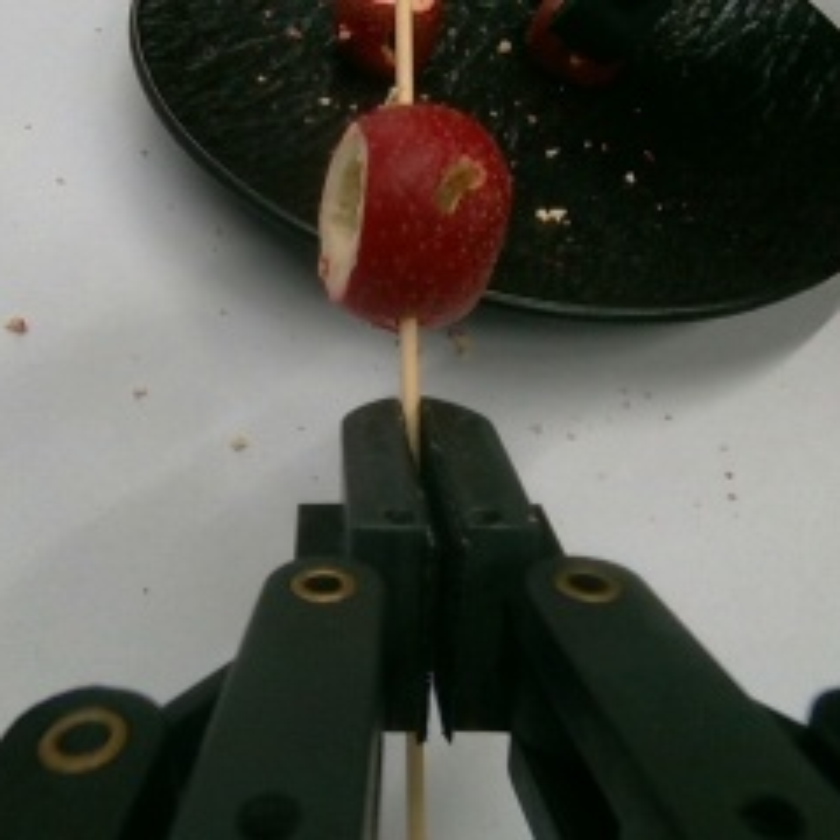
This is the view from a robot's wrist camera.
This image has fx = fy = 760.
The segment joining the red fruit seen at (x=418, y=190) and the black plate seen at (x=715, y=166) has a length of 15.6 centimetres.
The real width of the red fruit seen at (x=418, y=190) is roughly 2.3 centimetres.
